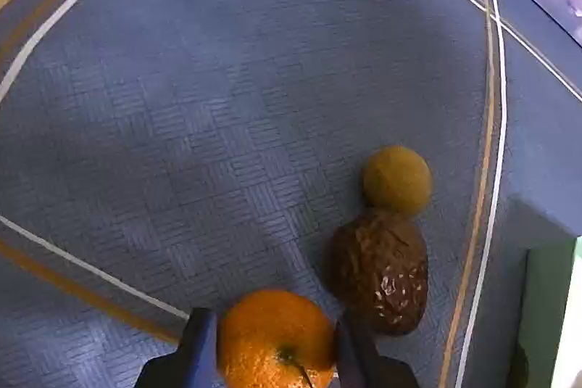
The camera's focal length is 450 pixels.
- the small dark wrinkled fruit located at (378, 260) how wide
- ~3.3 cm.
